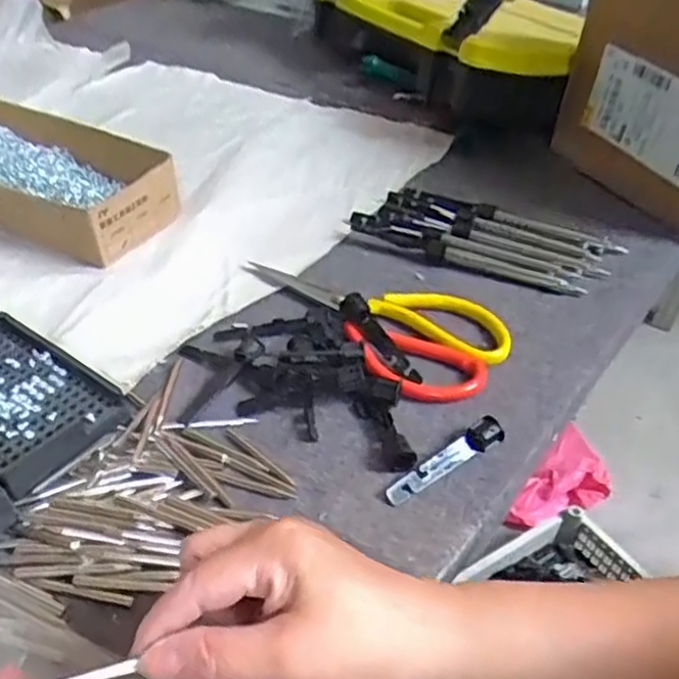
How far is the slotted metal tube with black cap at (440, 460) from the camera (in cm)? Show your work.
Endpoints: (385, 496), (500, 424)
Physical span ≈ 8.0 cm
Apparent span = √((500 - 385)² + (496 - 424)²) = 136 px
Focal length ≈ 680 px
Depth = focal length · physical span / apparent span = 680 · 8.0 / 136 = 40.0 cm
